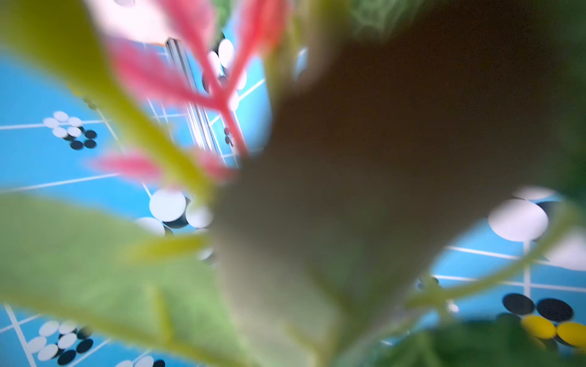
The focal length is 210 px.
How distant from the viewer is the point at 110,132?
37.9cm

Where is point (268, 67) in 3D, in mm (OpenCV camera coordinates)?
(-15, -44, 86)

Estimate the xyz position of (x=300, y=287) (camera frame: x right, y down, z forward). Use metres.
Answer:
(-0.001, 0.042, 0.085)

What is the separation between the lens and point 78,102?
14.25 inches

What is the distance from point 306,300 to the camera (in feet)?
0.260

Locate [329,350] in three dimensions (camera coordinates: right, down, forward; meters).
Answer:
(0.008, 0.052, 0.067)

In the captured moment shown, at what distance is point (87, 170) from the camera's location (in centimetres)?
36.1

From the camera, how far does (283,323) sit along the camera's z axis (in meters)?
0.072

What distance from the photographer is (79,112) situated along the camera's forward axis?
0.363 metres

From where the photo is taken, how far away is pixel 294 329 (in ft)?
0.247

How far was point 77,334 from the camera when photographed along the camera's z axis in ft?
1.049

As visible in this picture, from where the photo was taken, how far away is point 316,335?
66 millimetres
